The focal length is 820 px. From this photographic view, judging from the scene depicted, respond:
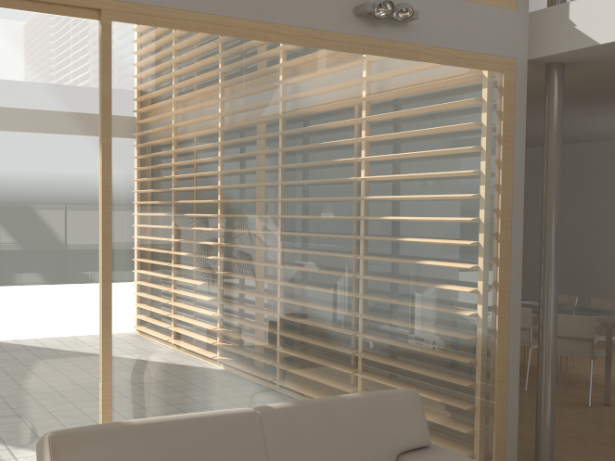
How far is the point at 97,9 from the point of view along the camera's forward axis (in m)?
3.97

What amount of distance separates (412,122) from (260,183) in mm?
1078

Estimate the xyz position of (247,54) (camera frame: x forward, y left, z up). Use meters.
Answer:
(4.35, 0.32, 0.92)

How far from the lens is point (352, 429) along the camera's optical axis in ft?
12.1

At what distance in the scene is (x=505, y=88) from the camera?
17.2 ft

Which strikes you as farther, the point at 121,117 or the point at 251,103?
the point at 251,103

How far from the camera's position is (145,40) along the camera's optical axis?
4.07m

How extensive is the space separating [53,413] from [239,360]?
99 cm

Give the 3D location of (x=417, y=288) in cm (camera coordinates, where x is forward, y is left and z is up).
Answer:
(495, -67, -35)

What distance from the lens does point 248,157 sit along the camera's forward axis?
4363mm

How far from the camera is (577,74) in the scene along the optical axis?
5.87 m

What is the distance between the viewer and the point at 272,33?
4417 mm

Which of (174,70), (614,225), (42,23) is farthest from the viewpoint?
(614,225)

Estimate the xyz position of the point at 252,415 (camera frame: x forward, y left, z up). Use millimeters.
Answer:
(3511, 235, -794)

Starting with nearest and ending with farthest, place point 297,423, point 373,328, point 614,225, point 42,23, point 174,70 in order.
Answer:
point 297,423, point 42,23, point 174,70, point 373,328, point 614,225

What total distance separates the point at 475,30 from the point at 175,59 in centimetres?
199

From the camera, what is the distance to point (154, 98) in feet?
13.4

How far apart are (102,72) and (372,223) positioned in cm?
173

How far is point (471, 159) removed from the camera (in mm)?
5135

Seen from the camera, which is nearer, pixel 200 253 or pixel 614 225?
pixel 200 253

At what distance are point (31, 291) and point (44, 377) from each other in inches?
16.2

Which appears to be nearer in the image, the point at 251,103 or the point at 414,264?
the point at 251,103

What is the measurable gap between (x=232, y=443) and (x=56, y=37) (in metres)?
2.04
